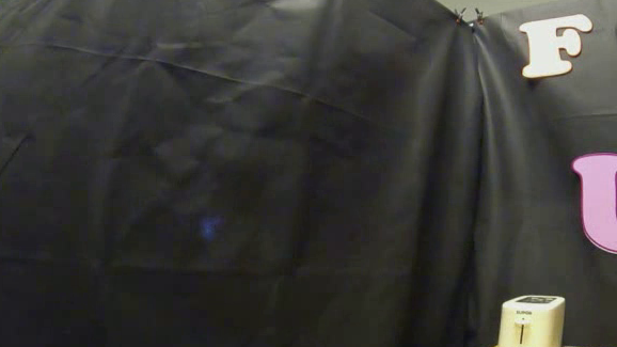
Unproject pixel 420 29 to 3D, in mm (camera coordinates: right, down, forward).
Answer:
(317, -545, 974)

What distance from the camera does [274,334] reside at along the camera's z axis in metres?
0.534

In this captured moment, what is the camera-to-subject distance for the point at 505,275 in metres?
0.793

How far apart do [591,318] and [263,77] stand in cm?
99.8

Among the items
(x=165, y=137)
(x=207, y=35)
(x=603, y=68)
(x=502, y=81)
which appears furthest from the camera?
(x=502, y=81)

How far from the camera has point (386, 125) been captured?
780mm

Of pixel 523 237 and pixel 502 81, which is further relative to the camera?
pixel 502 81

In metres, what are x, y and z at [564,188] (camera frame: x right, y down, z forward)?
(0.665, 0.015, 0.717)

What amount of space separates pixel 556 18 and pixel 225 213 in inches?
50.11

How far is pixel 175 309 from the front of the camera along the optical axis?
1.544 feet

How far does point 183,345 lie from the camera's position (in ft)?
1.498

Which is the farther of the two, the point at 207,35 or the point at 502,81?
the point at 502,81

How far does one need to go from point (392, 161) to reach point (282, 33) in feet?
1.360

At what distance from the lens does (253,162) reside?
593 mm

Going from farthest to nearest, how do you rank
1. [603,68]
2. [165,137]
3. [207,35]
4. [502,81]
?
[502,81] → [603,68] → [207,35] → [165,137]

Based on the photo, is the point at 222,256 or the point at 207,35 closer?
the point at 222,256

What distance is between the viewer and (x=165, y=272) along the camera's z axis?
0.479 meters

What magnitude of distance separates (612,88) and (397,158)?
2.219 ft

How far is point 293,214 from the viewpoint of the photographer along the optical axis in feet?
2.000

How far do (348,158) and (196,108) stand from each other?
324 millimetres

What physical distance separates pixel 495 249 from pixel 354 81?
644 millimetres

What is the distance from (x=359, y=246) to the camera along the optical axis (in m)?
0.665

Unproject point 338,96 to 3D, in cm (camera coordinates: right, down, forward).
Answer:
(5.8, -18.9, 72.1)
